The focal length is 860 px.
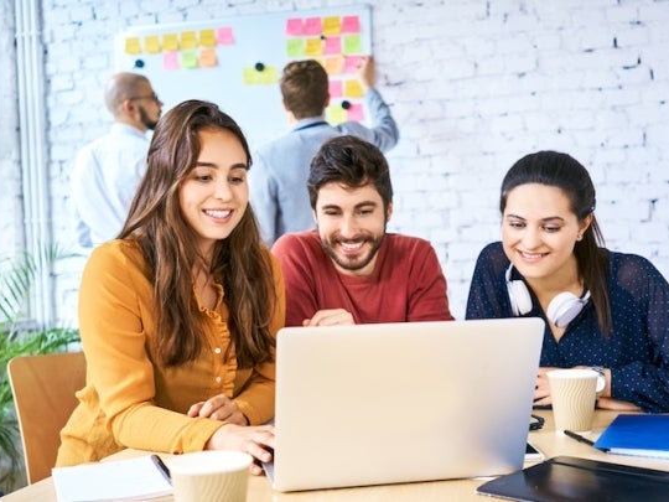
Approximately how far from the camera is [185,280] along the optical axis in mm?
1682

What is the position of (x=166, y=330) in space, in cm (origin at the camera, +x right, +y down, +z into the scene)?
(-32, 15, 163)

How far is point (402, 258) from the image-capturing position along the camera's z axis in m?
2.14

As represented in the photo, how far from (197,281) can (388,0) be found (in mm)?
2178

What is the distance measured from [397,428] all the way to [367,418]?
0.15 feet

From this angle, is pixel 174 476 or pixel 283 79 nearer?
pixel 174 476

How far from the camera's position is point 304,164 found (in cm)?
316

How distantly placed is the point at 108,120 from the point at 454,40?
1.64 m

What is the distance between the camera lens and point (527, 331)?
3.68ft

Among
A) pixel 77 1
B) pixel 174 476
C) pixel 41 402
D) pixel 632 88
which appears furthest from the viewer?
pixel 77 1

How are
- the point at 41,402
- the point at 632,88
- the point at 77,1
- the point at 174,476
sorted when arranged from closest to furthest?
the point at 174,476
the point at 41,402
the point at 632,88
the point at 77,1

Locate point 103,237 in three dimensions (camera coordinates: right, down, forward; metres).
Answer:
(-0.99, -0.06, 3.68)

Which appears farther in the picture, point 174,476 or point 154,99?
point 154,99

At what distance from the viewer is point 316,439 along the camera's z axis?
3.60 ft

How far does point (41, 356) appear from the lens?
6.04 ft

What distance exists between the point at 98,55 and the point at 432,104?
160 centimetres

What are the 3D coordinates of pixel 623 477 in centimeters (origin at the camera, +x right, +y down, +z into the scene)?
(38, 30, 112)

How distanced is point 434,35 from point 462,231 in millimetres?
818

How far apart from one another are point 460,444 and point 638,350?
2.74 feet

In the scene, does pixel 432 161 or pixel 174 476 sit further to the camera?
pixel 432 161

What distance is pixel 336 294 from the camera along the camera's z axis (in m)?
2.06

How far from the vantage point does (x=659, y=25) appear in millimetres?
3293

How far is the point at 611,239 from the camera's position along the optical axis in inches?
133
